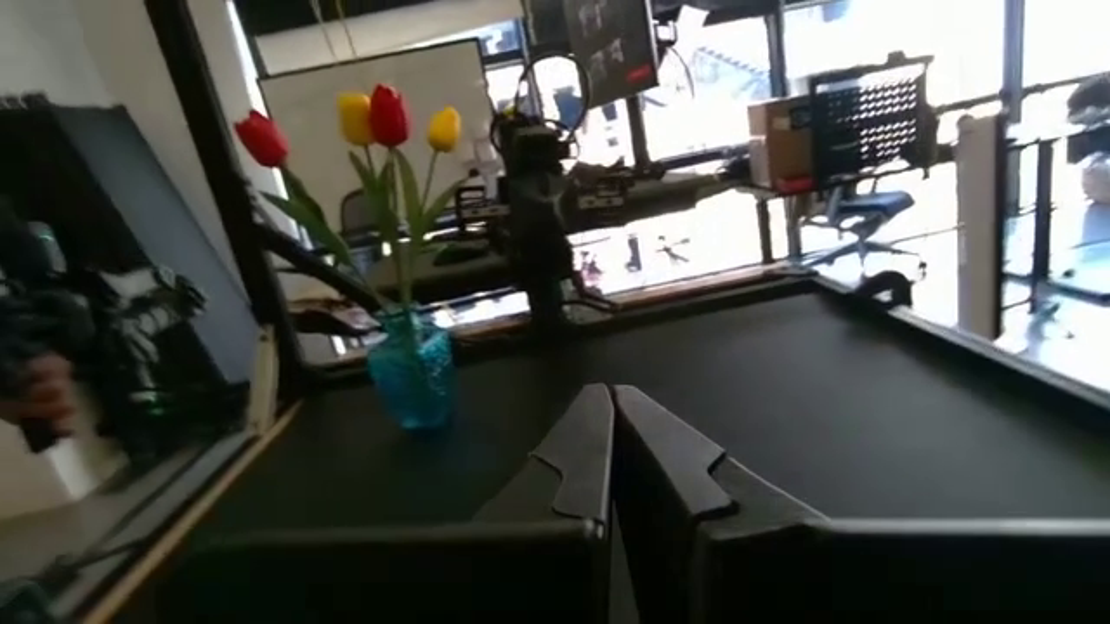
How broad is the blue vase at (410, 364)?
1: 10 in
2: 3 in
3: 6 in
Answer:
2
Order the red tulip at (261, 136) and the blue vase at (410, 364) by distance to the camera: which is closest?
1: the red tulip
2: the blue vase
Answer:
1
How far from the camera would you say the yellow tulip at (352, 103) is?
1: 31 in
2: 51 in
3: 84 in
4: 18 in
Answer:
4
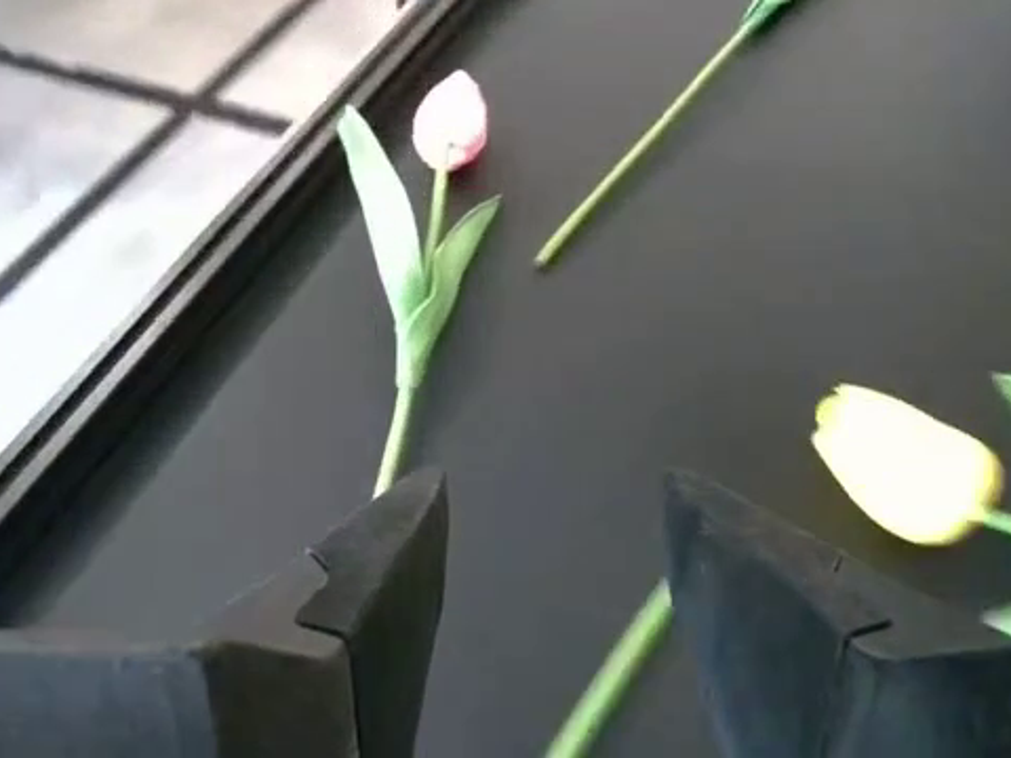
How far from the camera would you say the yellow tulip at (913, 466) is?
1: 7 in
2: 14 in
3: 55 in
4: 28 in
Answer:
1
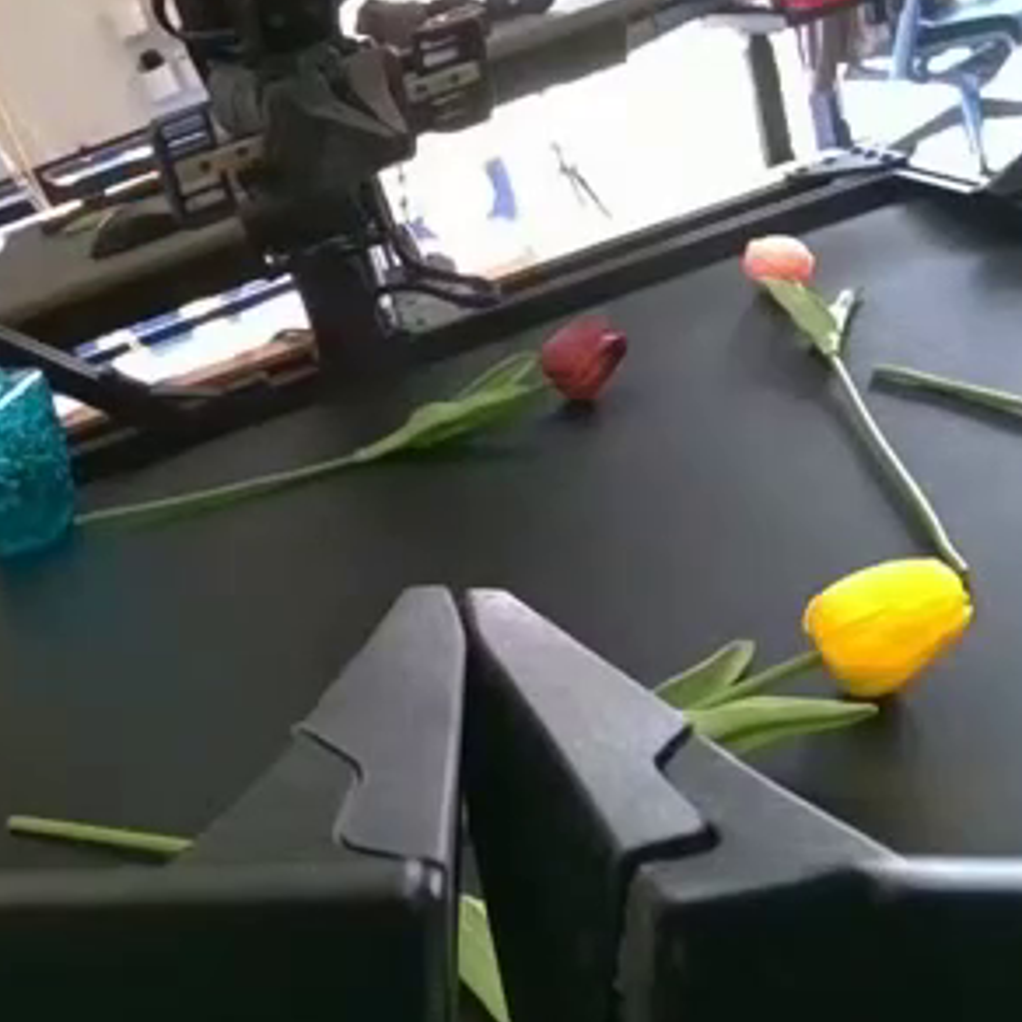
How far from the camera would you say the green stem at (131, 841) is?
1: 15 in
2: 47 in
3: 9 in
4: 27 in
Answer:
1
